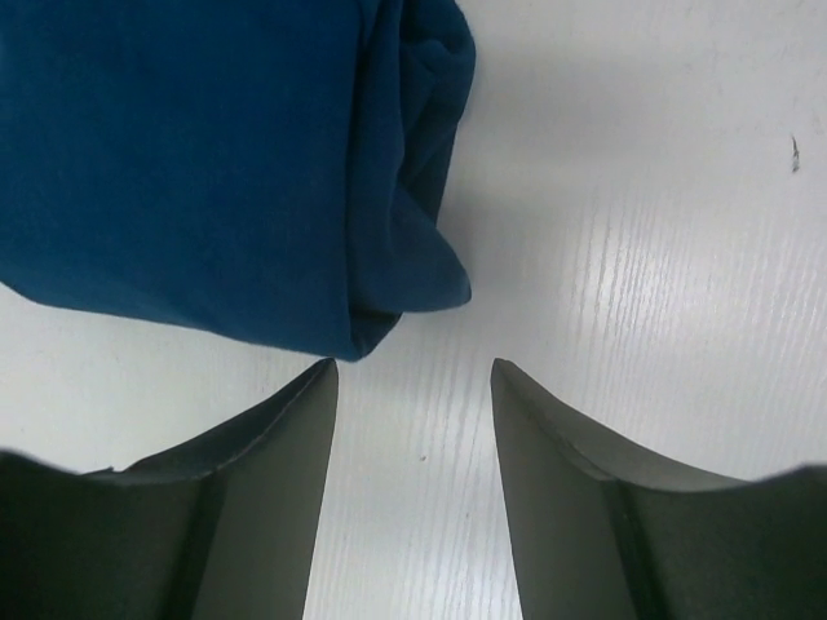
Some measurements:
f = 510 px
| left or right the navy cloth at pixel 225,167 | left |
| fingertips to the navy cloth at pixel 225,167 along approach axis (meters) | 0.063 |
